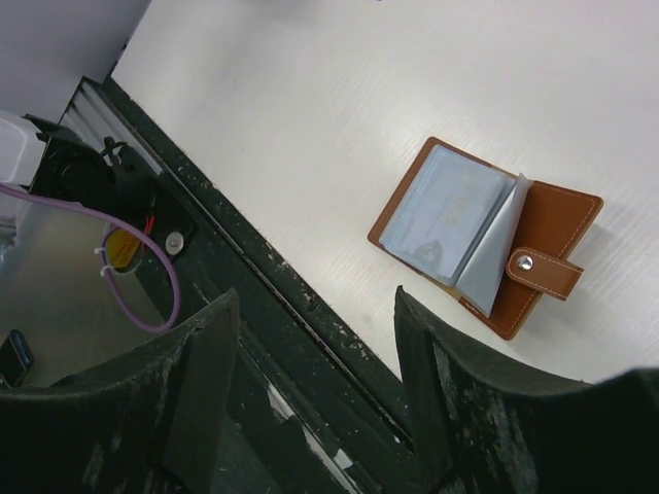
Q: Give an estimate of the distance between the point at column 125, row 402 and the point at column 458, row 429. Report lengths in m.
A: 0.058 m.
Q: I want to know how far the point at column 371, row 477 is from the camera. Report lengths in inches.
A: 13.2 in.
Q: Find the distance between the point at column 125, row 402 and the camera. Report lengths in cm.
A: 6.6 cm.
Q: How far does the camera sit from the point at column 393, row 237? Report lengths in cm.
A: 33.6 cm.
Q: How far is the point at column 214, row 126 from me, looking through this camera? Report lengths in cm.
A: 48.1 cm.
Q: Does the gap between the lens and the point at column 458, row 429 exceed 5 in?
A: No.
